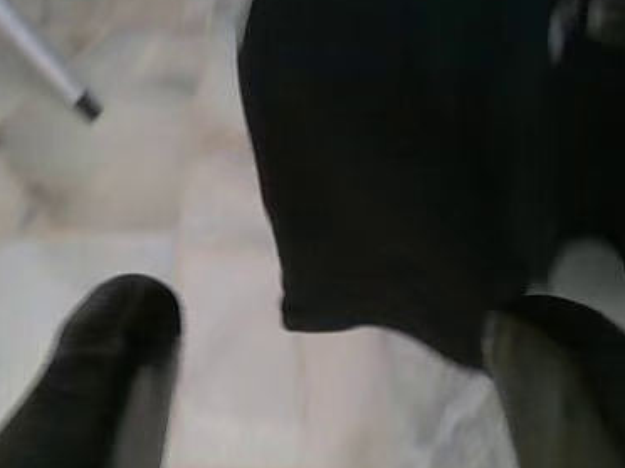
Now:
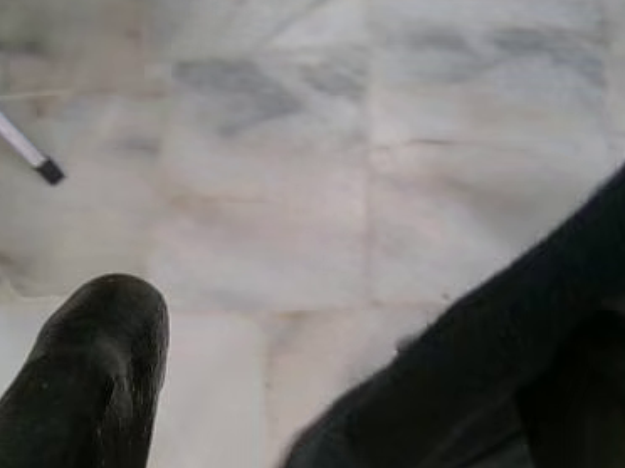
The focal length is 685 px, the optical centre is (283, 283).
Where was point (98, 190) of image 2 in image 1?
[134, 126]
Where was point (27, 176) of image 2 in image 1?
[65, 112]
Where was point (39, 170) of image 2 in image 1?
[77, 104]
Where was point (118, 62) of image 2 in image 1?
out of view
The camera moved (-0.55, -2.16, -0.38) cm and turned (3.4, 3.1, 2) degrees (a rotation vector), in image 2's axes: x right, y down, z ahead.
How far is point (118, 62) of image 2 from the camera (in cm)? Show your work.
In image 1: out of view, so can't triangulate
Depth ≈ 95.5 cm
